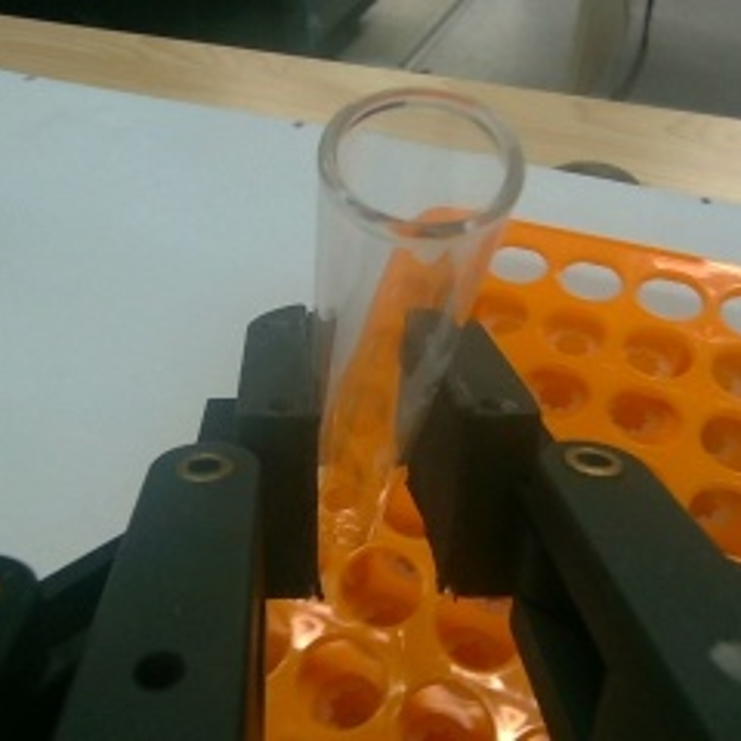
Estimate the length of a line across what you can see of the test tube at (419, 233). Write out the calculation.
Physical size: about 4.1 cm
Edge pixels: (414, 429), (423, 90)
Apparent size = sqrt((423 - 414)^2 + (429 - 90)^2) = 339 px
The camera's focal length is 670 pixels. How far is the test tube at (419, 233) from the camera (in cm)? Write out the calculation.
Depth = focal length * physical size / apparent size = 670 * 4.1 / 339 = 8.1 cm
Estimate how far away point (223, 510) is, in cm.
6.7
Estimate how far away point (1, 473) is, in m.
0.242
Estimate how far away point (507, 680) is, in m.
0.137
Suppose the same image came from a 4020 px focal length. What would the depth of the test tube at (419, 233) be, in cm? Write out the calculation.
Depth = focal length * physical size / apparent size = 4020 * 4.1 / 339 = 48.6 cm
